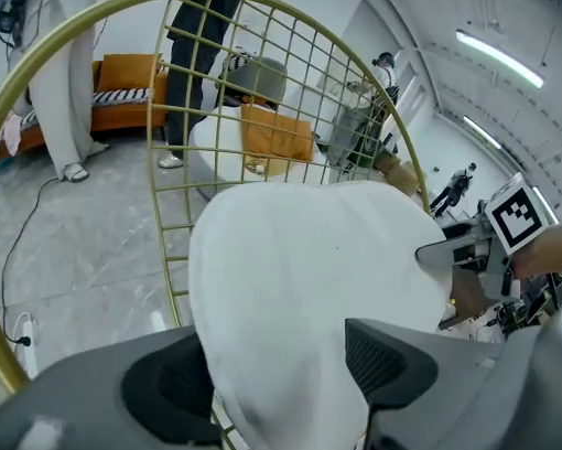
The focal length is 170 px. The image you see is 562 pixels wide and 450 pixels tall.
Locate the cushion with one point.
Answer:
(312,296)

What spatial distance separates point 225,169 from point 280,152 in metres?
0.43

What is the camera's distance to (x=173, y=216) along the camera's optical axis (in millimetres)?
749

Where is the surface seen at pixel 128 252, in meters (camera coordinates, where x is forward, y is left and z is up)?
(0.538, 0.627, -0.095)

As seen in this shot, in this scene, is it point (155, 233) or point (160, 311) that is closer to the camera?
point (160, 311)

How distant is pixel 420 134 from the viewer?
3946 mm

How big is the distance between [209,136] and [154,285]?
786 millimetres

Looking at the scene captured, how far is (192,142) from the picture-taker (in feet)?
2.63

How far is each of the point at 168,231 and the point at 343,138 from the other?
2253 mm

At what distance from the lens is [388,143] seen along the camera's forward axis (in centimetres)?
393.0

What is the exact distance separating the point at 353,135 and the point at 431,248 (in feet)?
7.44

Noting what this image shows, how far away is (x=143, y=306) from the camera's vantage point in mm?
440

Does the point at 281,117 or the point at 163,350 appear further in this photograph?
the point at 281,117

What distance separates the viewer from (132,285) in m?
0.47

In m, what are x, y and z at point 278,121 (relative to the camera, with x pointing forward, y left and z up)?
(1.064, 0.020, 0.709)

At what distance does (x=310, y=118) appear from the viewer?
1.93 metres

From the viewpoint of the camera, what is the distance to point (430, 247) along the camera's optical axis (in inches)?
7.88

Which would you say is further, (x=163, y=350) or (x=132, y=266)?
(x=132, y=266)
